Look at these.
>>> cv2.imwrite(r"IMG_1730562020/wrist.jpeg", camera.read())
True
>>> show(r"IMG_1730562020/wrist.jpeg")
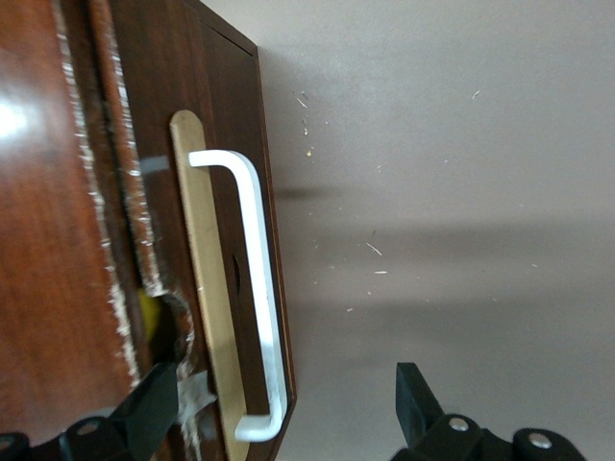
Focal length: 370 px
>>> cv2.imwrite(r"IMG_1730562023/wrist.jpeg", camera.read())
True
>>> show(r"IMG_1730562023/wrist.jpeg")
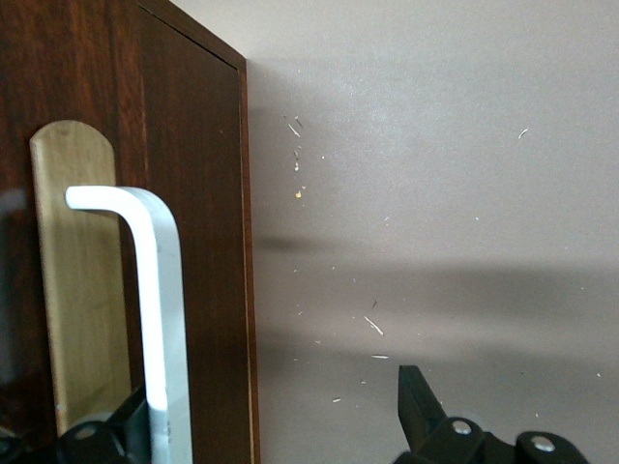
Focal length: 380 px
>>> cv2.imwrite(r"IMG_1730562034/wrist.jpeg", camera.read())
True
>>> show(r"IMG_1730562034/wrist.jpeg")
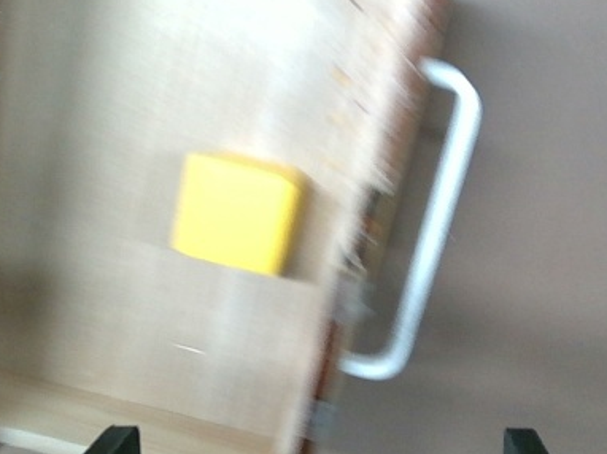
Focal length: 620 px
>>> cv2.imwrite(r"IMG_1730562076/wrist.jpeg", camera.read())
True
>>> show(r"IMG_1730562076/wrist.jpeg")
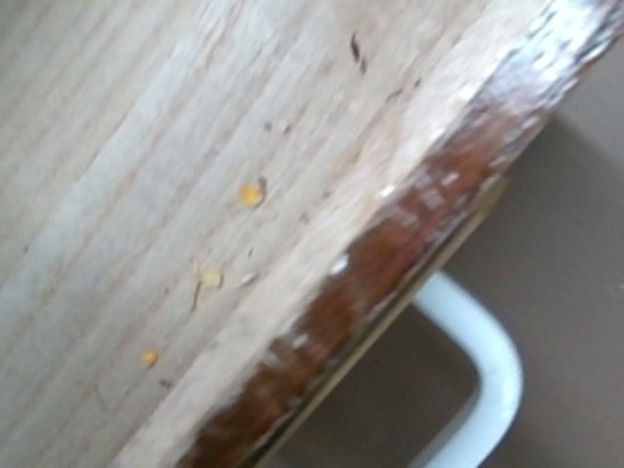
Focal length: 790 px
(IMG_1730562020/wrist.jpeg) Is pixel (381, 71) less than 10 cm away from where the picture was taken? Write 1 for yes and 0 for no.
0
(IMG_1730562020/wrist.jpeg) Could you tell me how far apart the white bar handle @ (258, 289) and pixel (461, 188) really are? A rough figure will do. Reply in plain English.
A straight line from the white bar handle @ (258, 289) to pixel (461, 188) would be 20 cm long.
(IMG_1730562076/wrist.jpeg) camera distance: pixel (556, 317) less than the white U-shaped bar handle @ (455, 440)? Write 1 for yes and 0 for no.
0
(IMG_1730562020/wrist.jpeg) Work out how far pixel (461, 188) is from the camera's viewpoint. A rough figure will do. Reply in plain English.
Measured from the camera, pixel (461, 188) is 31 cm away.
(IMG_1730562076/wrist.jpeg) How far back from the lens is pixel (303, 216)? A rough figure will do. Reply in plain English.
Looking through the camera, pixel (303, 216) is about 17 cm away.
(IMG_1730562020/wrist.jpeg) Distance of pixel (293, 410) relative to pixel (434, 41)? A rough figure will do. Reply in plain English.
The direct distance between pixel (434, 41) and pixel (293, 410) works out to 37 cm.
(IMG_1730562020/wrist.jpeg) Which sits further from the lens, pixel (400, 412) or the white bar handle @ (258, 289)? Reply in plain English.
As for the white bar handle @ (258, 289) and pixel (400, 412), the farther away is the white bar handle @ (258, 289).
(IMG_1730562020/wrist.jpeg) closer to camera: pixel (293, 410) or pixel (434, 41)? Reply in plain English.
Comparing pixel (293, 410) with pixel (434, 41), the nearer to the camera is pixel (434, 41).
